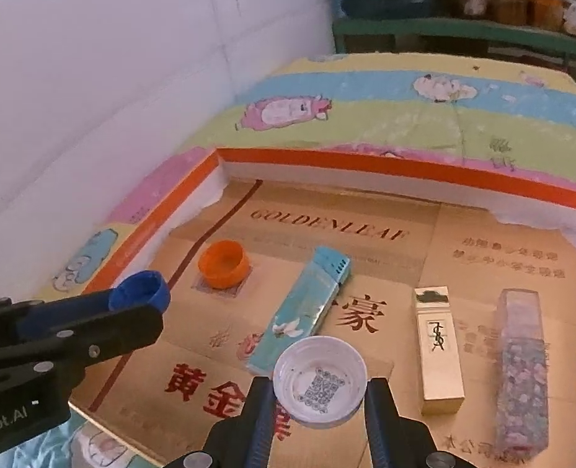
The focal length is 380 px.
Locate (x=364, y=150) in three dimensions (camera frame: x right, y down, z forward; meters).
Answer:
(0.066, -0.075, 0.330)

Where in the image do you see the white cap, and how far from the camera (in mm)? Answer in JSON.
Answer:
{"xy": [321, 381], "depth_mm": 120}

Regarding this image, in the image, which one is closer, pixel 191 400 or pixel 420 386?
pixel 420 386

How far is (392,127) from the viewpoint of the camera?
0.365 m

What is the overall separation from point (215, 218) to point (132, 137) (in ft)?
0.585

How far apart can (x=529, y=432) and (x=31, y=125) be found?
40.3 cm

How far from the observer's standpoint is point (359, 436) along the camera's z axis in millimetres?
149

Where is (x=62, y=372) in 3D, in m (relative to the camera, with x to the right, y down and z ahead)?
(-0.072, 0.040, 0.099)

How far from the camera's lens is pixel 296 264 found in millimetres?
232

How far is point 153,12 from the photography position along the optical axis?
0.379 metres

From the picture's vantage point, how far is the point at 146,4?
36.5 centimetres

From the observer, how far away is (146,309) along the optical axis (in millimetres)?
155

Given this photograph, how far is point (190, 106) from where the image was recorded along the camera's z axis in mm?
468

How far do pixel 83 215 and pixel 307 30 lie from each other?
0.643 meters

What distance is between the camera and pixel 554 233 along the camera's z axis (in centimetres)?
21.2

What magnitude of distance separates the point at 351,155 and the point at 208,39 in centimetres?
33.7

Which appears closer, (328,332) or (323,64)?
(328,332)

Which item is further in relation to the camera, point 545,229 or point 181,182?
point 181,182
